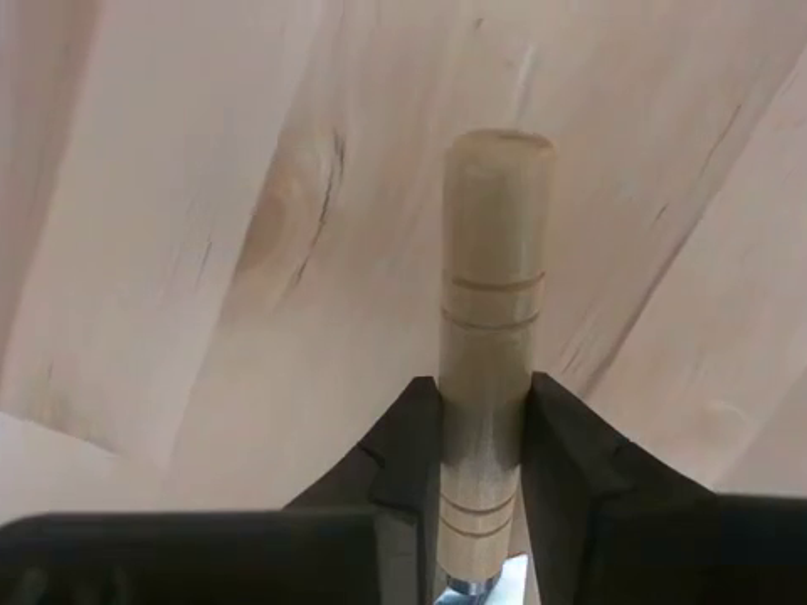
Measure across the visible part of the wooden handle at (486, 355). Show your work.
Physical size ≈ 1.5 cm
Opposite edges: (441, 352), (530, 359)
Size in the image = √((530 - 441)² + (359 - 352)²) = 89 px
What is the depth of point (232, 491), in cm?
14.5
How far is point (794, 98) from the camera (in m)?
0.11
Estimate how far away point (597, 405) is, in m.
0.14
